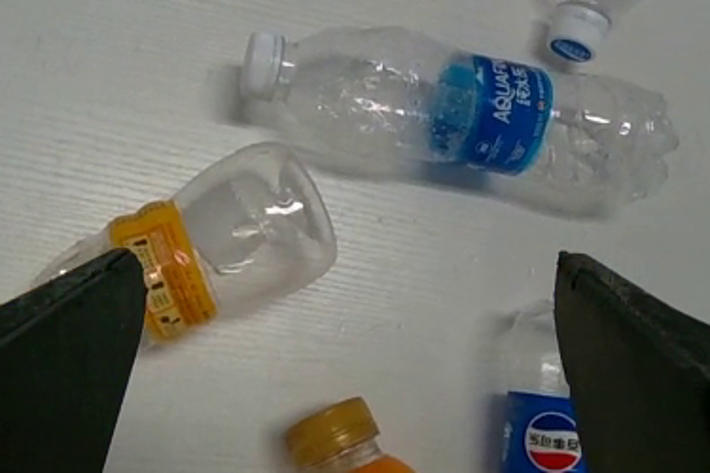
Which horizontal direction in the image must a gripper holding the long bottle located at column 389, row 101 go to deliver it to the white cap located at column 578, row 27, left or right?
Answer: right
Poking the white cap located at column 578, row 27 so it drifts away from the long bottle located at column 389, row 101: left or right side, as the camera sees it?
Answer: left
